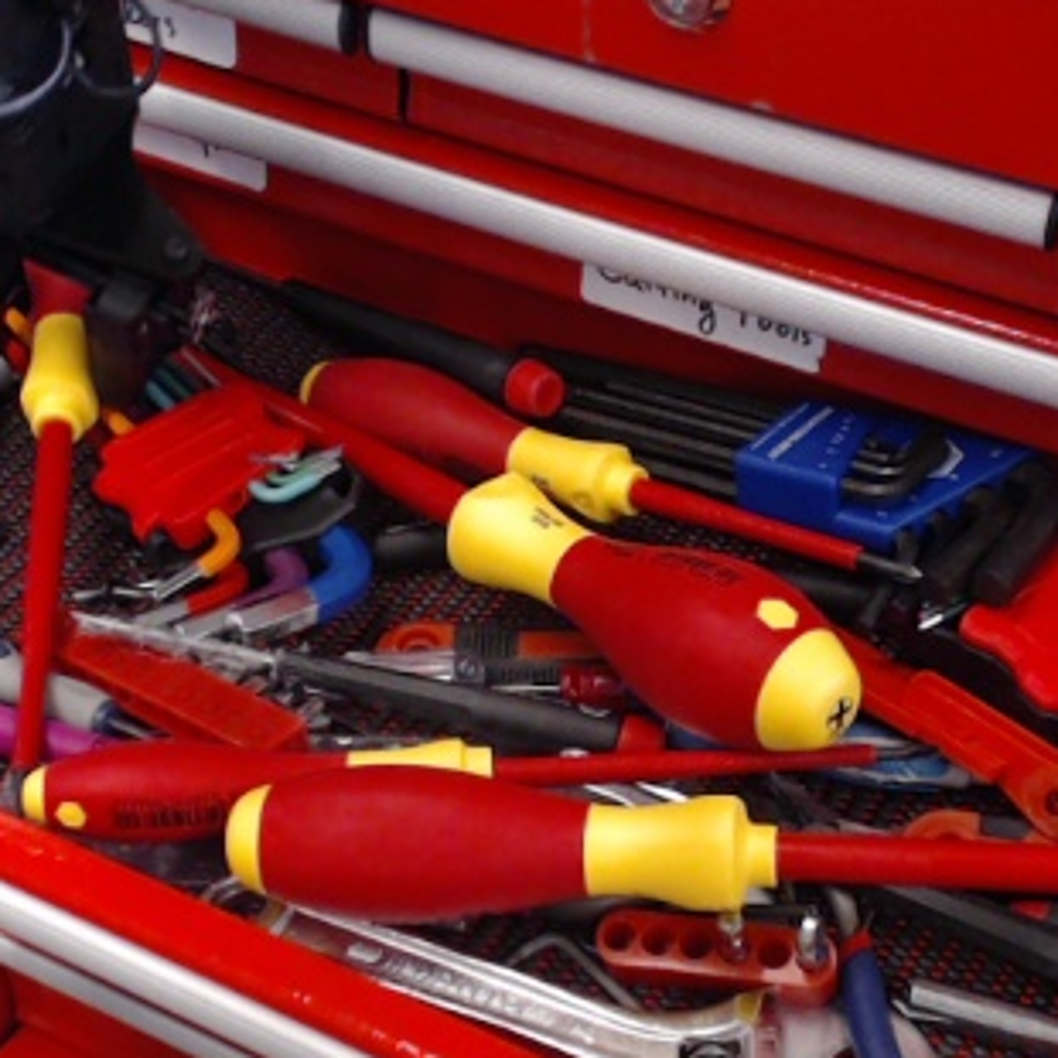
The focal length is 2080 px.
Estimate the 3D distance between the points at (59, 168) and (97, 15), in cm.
3.7
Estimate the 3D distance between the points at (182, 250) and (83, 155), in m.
0.03
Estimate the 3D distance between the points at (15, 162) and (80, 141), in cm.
2.5
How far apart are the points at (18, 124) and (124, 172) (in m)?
0.04
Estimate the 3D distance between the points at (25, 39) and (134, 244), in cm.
5.9
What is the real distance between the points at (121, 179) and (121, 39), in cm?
3.3
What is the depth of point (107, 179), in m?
0.50
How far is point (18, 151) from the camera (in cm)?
47.2
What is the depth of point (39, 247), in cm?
51.7
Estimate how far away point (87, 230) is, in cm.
49.7
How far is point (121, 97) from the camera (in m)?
0.50
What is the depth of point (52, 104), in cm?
47.5
